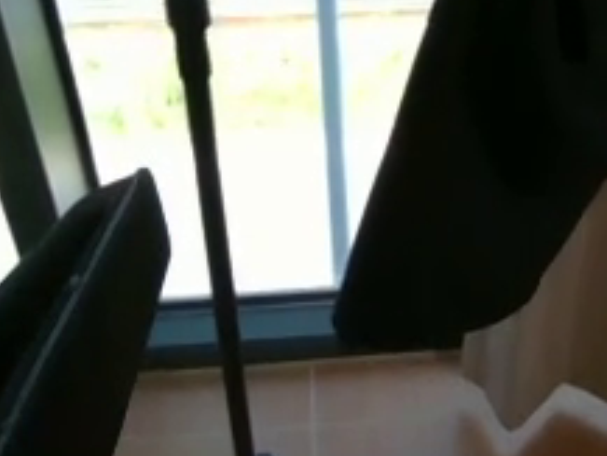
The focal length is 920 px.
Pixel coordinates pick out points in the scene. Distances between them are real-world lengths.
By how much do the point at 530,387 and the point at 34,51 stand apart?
0.807 meters

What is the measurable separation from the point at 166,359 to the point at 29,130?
493 millimetres

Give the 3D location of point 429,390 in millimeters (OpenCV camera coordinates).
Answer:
(205, 260, 1449)

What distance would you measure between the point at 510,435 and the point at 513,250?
2.491ft

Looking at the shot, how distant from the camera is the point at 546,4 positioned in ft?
1.811

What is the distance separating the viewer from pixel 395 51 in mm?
1326

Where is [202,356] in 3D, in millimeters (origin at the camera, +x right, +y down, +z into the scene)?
(-155, 208, 1513)

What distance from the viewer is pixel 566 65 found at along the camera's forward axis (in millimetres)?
592

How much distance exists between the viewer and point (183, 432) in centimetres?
141.2

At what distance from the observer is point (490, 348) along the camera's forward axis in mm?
1291

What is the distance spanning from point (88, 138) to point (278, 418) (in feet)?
1.660

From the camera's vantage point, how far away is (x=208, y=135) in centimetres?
79.6

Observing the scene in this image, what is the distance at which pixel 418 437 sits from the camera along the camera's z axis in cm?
137.8

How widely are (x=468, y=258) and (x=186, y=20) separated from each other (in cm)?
28.4

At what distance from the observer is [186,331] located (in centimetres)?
153.2

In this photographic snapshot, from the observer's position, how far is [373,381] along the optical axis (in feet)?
4.835

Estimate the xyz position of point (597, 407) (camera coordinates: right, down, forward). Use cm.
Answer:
(46.7, 28.5, 139.6)
